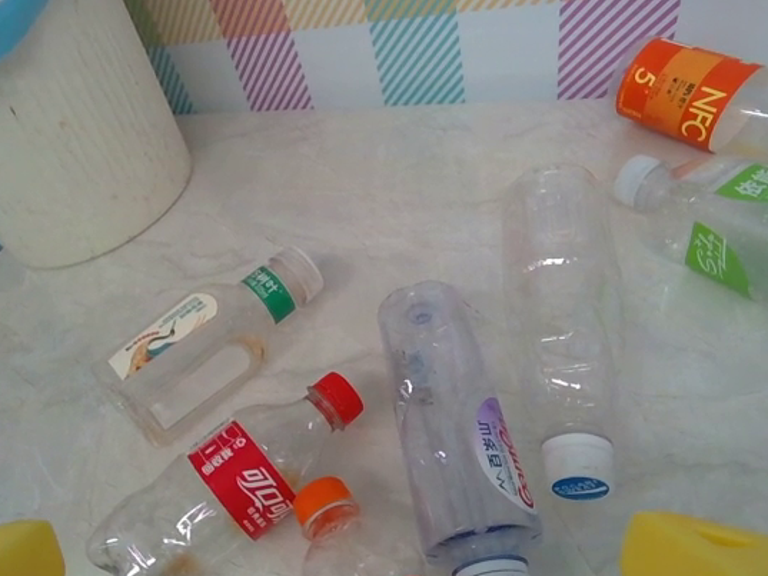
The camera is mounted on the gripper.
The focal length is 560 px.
Query: Suppose you list the objects from nearest to farthest relative to the camera. Is the white-labelled bottle @ (476, 520) listed later than the orange-label bottle @ (677, 87)?
Result: no
Query: If this photo were mirrored left to right, would the orange-label bottle @ (677, 87) end up on the left half?
Result: yes
Query: For a viewer looking at a mirror reflection of this photo, which item sits on the left-hand side, the orange-label bottle @ (677, 87) or the white-labelled bottle @ (476, 520)?
Result: the orange-label bottle
Query: Sideways bump of the white-labelled bottle @ (476, 520) with the gripper: leading edge is left or right, camera view?
Result: right
Query: If the camera moved only as far as the white-labelled bottle @ (476, 520) is away, would it still fall short of the orange-label bottle @ (677, 87)?
Result: yes
